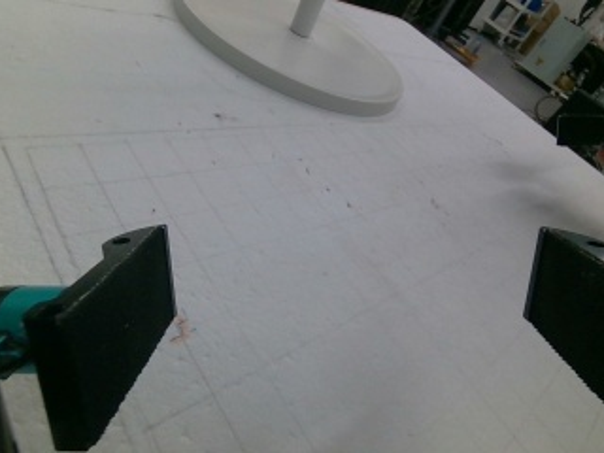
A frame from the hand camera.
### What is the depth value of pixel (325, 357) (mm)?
I'd say 151 millimetres.

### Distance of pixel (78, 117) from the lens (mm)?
Depth: 186 millimetres.

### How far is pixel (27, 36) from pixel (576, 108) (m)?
Straight line: 2.91 metres.

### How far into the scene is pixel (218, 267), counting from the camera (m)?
The camera is 0.16 metres from pixel (218, 267).

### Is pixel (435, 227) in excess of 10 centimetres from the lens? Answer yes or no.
Yes

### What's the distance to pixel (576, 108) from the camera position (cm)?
The camera is 242 centimetres from pixel (576, 108).

